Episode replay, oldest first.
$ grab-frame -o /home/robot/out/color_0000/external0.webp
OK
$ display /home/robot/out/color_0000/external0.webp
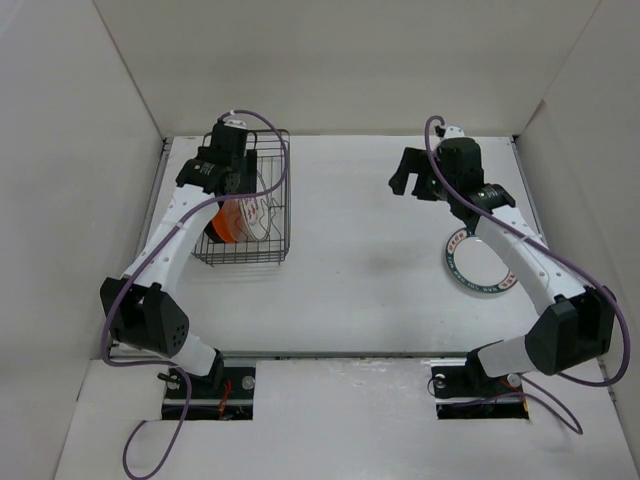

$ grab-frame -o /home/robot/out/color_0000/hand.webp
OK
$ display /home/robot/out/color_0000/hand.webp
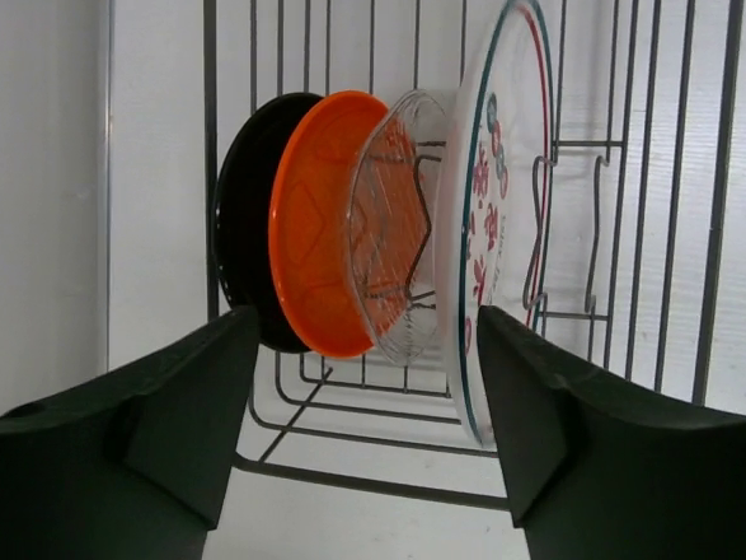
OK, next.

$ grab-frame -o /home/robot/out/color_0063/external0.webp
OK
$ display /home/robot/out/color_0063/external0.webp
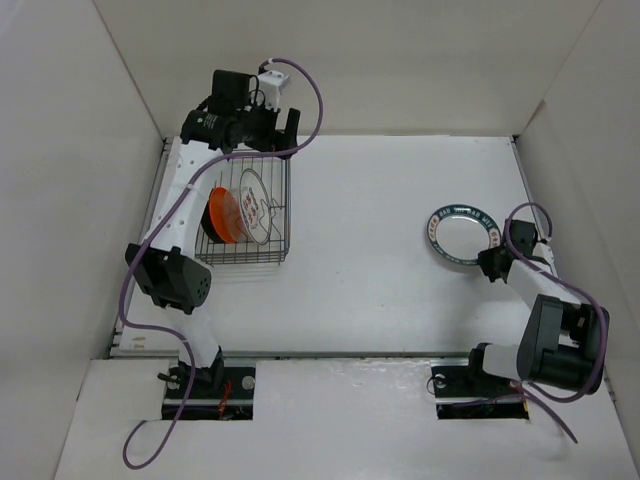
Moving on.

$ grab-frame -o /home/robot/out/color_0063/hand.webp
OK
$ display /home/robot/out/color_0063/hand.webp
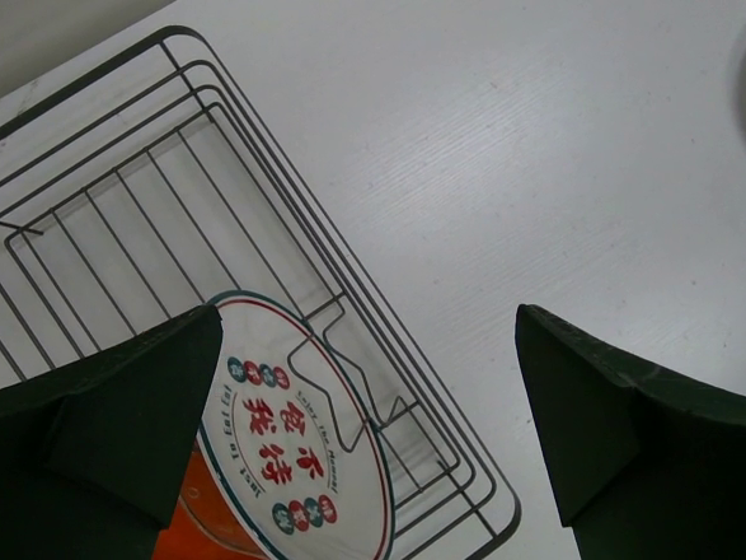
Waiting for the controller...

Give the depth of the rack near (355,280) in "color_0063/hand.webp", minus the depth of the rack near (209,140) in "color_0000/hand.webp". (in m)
0.162
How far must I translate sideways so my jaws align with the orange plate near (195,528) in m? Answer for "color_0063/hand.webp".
0.105 left
